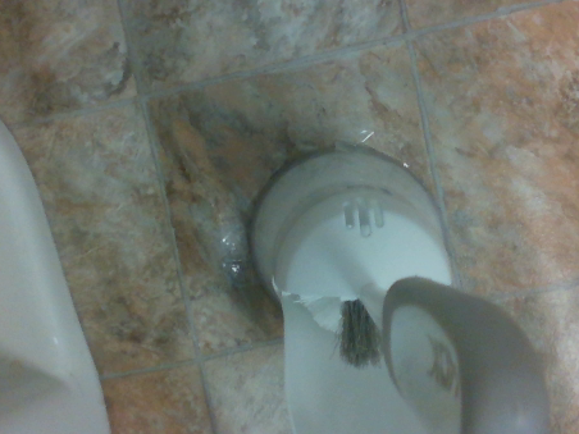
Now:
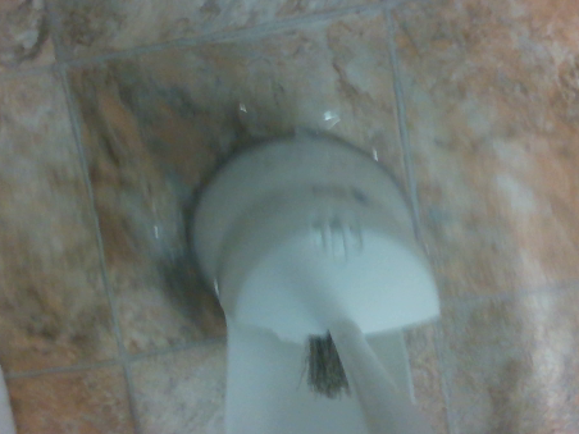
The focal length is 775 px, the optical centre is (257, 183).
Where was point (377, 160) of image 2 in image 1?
[406, 167]
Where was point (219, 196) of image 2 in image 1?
[274, 198]
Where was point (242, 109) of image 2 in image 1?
[291, 128]
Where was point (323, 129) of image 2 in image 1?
[359, 142]
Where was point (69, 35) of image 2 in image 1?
[148, 73]
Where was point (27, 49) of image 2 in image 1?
[114, 85]
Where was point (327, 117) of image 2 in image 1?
[362, 131]
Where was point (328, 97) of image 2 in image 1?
[363, 115]
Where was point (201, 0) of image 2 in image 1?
[254, 40]
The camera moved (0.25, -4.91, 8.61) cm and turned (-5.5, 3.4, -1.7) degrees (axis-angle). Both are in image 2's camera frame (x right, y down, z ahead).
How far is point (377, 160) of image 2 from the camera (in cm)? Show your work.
In image 1: (406, 167)
Lens distortion: small
Without the rotation = (406, 167) rotated by (5.5, -3.4, 1.7) degrees = (361, 96)
Parallax in y = 96 - 160 = -64 px
Pixels from centre = 96 - 183 = -87 px
Depth = (focal length * move down - pixels from centre * move ahead) / parallax = (775 * (-4.91) - (-87) * 8.61) / (-64) = (-3805.25 - (-749.07)) / (-64) = -3056.18 / (-64) = 47.8 cm
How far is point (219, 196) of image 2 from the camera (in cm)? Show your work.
In image 1: (274, 198)
Lens distortion: small
Without the rotation = (274, 198) rotated by (5.5, -3.4, 1.7) degrees = (229, 123)
Parallax in y = 123 - 196 = -73 px
Pixels from centre = 123 - 183 = -60 px
Depth = (focal length * move down - pixels from centre * move ahead) / parallax = (775 * (-4.91) - (-60) * 8.61) / (-73) = (-3805.25 - (-516.6)) / (-73) = -3288.65 / (-73) = 45.1 cm
